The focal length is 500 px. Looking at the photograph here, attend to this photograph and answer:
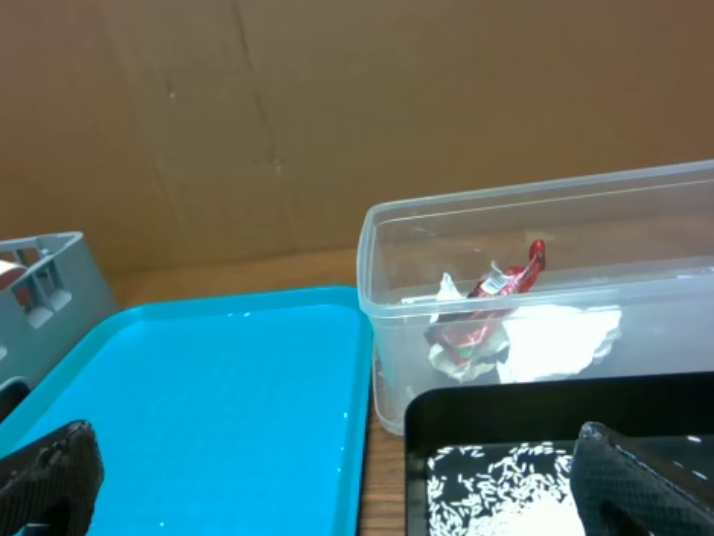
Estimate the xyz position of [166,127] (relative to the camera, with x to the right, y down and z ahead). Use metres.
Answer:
(-0.230, -0.170, 0.583)

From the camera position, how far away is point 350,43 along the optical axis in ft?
1.721

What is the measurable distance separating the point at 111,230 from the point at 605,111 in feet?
2.046

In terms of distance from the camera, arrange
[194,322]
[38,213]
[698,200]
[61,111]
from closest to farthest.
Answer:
[698,200], [194,322], [61,111], [38,213]

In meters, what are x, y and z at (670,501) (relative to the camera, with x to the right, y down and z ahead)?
(0.044, 0.033, 0.071)

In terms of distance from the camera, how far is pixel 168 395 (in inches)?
16.14

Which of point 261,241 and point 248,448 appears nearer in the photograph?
point 248,448

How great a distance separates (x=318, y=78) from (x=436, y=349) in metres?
0.365

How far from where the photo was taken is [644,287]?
282 millimetres

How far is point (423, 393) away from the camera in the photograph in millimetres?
304

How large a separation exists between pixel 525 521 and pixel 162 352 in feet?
1.152

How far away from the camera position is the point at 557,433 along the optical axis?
310 millimetres

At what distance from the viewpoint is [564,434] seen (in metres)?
0.310

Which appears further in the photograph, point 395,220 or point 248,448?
point 395,220

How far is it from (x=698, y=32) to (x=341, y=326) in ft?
1.480

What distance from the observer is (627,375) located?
12.62 inches

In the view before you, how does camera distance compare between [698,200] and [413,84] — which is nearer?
[698,200]

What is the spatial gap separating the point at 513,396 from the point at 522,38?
382 mm

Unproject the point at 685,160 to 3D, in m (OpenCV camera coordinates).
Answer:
(0.361, -0.118, 0.556)

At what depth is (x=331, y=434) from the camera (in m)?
0.344

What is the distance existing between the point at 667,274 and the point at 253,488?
1.287 ft

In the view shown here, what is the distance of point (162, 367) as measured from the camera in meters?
0.450

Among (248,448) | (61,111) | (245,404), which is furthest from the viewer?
(61,111)
